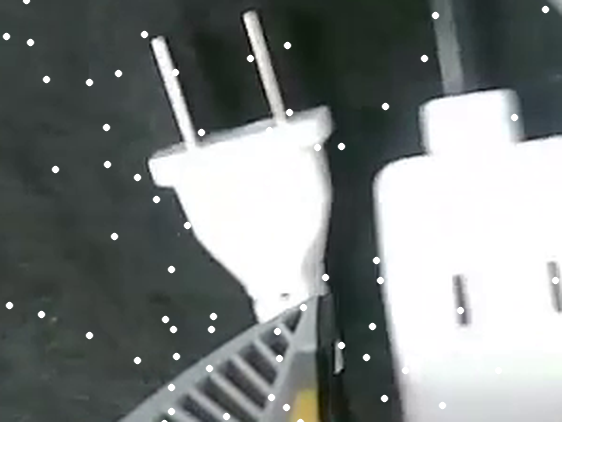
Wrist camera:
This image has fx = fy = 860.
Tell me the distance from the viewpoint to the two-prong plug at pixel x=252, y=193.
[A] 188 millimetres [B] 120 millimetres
B

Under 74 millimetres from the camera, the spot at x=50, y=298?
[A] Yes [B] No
B

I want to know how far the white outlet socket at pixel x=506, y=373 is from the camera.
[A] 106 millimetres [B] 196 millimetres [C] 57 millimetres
A

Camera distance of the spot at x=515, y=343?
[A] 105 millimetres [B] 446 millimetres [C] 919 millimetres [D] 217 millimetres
A

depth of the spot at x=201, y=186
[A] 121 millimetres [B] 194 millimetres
A

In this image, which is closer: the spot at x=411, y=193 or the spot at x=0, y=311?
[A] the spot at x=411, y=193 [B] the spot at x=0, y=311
A

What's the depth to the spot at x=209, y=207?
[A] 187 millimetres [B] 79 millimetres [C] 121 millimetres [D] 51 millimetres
C

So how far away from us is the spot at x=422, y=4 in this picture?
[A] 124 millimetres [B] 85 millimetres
A

